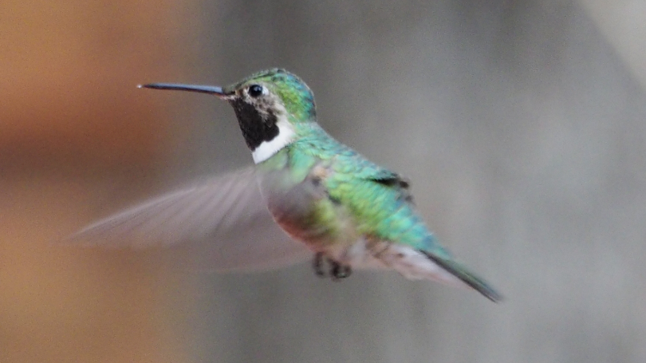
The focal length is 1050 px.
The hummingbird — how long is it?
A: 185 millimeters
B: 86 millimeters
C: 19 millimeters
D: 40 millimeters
B: 86 millimeters
